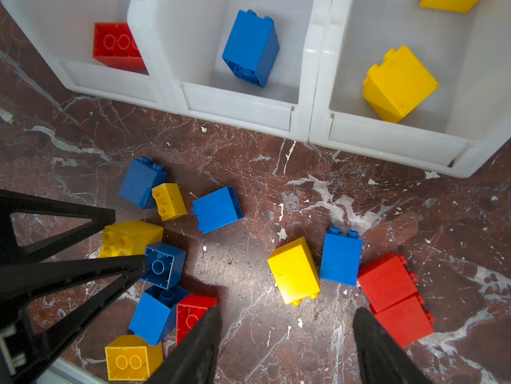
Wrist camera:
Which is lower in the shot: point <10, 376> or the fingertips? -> Point <10, 376>.
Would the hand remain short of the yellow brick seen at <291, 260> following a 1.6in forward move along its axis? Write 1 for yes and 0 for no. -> 1
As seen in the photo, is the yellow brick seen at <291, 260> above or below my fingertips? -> Above.
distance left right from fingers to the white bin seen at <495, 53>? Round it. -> 5in right.
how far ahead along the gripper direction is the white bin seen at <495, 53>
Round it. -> 4in.
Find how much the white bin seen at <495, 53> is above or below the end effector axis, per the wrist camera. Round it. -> 4in up.
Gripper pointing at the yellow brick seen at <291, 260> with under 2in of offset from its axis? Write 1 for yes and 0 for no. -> 1
